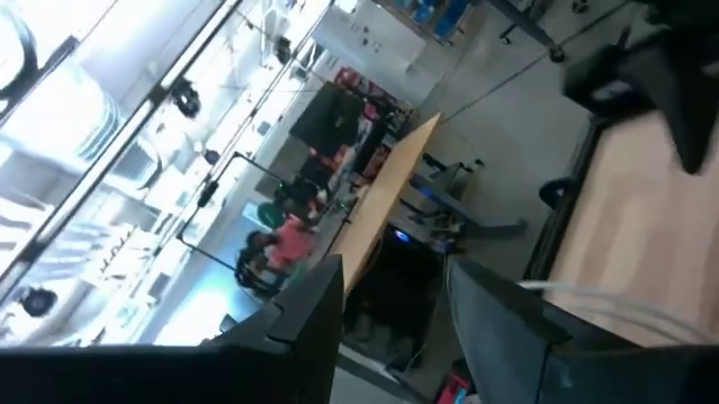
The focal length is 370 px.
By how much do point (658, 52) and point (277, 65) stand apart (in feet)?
15.320

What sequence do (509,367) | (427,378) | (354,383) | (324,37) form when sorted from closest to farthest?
(509,367) → (427,378) → (354,383) → (324,37)

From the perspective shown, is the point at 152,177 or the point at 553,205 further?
the point at 152,177

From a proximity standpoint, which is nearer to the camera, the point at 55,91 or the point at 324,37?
the point at 55,91

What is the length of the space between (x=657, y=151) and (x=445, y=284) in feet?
7.063

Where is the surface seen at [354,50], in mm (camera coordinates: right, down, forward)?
(-62, -2078, 4996)

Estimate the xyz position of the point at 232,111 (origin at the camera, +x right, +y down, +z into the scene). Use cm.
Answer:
(-143.3, -101.4, 412.1)

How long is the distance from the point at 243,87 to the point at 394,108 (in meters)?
2.120

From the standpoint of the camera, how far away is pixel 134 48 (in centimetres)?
292.3

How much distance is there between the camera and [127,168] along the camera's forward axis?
11.721ft

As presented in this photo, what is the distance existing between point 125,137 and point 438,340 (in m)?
2.417

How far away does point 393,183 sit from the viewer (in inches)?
85.28

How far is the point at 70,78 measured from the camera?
2211 mm

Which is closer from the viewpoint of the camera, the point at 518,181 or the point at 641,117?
the point at 641,117

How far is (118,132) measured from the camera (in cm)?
238.8

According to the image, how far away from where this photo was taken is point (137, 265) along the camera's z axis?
3964 millimetres

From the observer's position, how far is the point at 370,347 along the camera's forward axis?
7.440 feet

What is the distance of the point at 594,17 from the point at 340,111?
208.7 cm

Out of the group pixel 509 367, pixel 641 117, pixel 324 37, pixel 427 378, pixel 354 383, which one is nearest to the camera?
pixel 509 367

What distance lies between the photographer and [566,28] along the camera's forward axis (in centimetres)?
304.3

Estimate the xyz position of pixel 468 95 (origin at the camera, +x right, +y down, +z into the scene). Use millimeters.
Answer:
(1316, -1290, 4388)

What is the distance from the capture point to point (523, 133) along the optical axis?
2.775 m

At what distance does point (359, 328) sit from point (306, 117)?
5.536 feet
